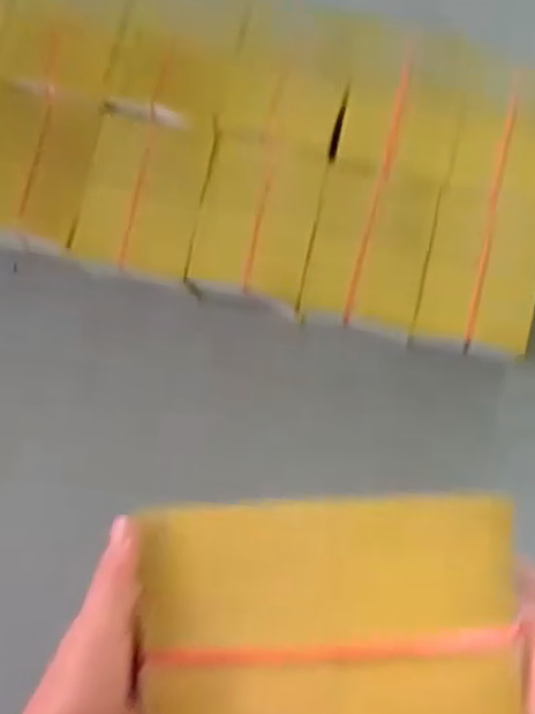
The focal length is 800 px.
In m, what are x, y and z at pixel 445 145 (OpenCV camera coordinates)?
(0.246, -0.287, 1.085)

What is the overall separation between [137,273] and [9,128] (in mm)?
278

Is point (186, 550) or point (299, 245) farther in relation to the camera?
point (299, 245)

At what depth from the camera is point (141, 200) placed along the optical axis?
1.145m

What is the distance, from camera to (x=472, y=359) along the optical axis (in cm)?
108.0

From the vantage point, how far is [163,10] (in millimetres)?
1140

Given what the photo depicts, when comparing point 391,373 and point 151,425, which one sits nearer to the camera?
point 391,373

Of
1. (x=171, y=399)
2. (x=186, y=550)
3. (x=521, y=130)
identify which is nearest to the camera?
(x=186, y=550)

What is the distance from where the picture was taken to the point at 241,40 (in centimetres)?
113.0

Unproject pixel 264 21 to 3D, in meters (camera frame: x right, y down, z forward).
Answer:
(0.002, -0.450, 1.117)

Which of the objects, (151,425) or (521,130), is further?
(151,425)

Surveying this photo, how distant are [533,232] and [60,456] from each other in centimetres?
75.8

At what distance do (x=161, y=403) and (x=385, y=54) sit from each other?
0.582m

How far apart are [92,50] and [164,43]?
115 mm

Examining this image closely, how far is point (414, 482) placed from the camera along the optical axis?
3.684 ft

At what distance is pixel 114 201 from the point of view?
114.3cm

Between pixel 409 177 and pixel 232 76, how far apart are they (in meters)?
0.280

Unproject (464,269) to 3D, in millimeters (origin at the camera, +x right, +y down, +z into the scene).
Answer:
(270, -119, 1068)

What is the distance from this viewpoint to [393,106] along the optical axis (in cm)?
109.4

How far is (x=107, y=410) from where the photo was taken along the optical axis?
3.995ft

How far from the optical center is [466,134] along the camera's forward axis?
1081mm

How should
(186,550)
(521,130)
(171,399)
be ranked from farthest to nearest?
(171,399) → (521,130) → (186,550)

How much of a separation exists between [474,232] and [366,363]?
232 millimetres
